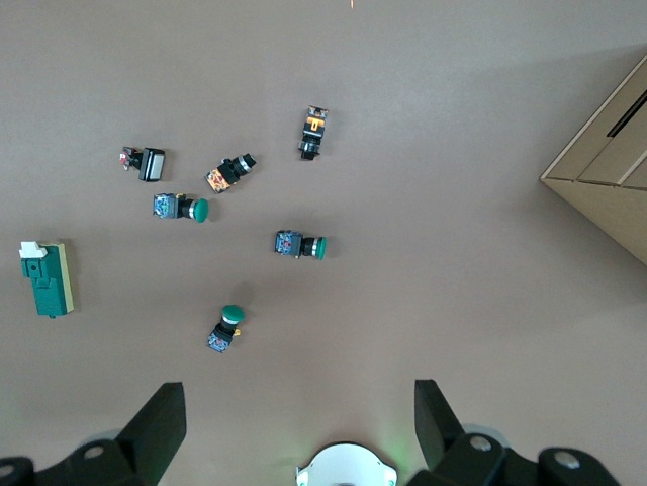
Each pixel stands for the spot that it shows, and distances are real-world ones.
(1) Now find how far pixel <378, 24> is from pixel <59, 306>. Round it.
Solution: Roughly 67 centimeters.
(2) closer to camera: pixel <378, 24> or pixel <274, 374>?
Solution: Pixel <378, 24>.
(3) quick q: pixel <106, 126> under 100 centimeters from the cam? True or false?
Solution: True.
